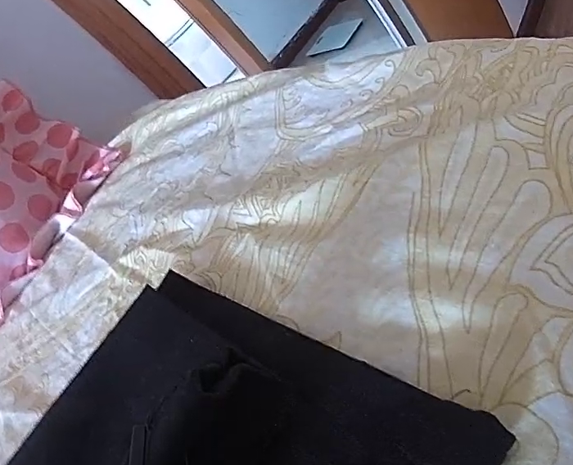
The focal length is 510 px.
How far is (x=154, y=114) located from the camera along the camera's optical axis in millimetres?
408

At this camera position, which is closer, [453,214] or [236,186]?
[453,214]

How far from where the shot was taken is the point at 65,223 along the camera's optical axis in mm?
392

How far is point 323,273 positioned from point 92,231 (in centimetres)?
22.9

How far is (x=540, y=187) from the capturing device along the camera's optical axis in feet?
0.487

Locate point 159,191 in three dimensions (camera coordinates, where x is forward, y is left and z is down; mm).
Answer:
(310, 79, -26)

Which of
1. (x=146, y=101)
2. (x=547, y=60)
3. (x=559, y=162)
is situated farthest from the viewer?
(x=146, y=101)

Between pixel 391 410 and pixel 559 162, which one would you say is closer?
pixel 391 410

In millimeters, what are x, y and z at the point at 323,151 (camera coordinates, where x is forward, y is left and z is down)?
(230, -18, -37)

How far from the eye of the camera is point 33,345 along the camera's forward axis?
283 mm

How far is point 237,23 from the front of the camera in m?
2.420

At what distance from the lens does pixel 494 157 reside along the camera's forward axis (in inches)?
6.62

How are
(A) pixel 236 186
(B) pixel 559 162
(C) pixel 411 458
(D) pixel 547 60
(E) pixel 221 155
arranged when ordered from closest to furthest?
(C) pixel 411 458 < (B) pixel 559 162 < (D) pixel 547 60 < (A) pixel 236 186 < (E) pixel 221 155

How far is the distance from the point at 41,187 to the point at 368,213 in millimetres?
342

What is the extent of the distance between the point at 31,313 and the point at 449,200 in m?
0.289

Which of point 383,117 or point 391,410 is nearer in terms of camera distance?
point 391,410

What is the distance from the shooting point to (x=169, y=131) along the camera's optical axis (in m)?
0.375

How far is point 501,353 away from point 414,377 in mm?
25

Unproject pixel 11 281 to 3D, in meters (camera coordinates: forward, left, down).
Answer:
(0.368, 0.223, 0.036)

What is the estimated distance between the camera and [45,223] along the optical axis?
0.390m

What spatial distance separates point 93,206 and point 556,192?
1.094 ft

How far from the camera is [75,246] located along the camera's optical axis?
0.343m
